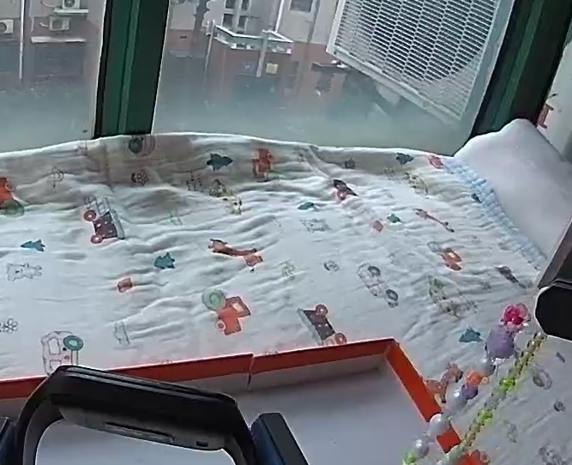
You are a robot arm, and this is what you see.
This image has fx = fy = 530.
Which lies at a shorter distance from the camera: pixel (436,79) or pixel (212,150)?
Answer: pixel (212,150)
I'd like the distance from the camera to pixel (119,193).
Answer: ~45.8 cm
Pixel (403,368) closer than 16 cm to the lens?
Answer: no
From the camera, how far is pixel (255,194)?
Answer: ~54.2 cm
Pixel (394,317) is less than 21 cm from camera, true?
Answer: no
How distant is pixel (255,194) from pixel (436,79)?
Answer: ~37.6 cm
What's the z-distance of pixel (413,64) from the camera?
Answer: ~69.7 cm
